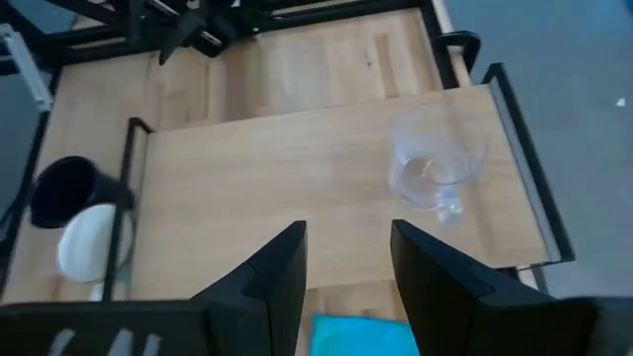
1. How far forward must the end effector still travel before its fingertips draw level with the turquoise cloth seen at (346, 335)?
Approx. 21.4 cm.
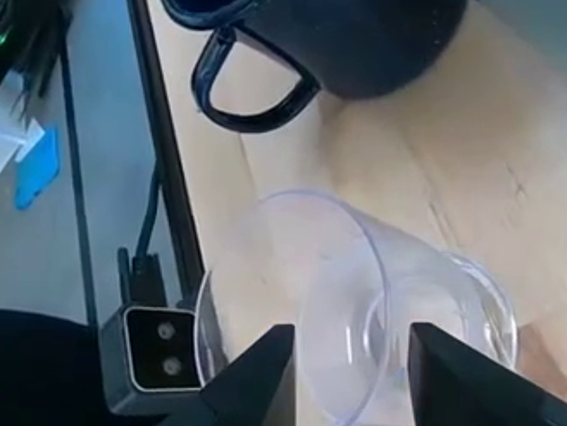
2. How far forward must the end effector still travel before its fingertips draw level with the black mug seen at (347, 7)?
Approx. 11.2 cm.
